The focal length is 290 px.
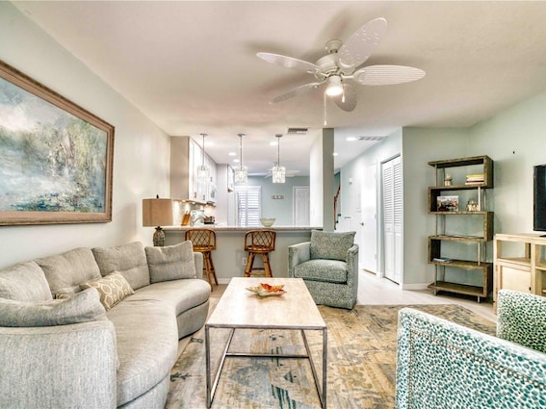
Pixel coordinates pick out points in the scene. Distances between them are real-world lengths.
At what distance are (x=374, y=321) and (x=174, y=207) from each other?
357 centimetres

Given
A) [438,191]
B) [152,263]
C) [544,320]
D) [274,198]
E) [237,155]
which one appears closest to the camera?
[544,320]

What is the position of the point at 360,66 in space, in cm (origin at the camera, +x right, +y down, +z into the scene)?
(83, -130, 270)

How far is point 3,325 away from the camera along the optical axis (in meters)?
1.25

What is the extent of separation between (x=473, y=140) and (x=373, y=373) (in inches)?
160

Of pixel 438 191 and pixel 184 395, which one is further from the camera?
pixel 438 191

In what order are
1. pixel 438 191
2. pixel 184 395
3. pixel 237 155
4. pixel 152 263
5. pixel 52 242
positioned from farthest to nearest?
pixel 237 155
pixel 438 191
pixel 152 263
pixel 52 242
pixel 184 395

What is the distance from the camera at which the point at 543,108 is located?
3.21 metres

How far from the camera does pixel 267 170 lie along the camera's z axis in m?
9.09

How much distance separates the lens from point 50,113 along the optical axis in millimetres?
2176

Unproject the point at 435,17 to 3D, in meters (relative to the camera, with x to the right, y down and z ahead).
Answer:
(1.11, -1.28, 1.95)

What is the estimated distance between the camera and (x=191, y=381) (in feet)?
6.50

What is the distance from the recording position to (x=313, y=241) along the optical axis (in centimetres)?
421

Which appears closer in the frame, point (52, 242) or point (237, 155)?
point (52, 242)

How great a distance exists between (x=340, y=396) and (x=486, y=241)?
10.9 ft

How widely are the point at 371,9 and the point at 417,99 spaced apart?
6.21ft

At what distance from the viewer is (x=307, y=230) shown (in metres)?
4.66

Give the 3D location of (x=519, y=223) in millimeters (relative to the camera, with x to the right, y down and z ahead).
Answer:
(3106, 242, 3602)

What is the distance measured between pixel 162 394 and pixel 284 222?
28.3 feet

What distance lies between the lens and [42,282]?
68.9 inches

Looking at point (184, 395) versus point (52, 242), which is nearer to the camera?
point (184, 395)

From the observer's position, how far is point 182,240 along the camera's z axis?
15.1 feet

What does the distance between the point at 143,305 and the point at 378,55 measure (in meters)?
2.80
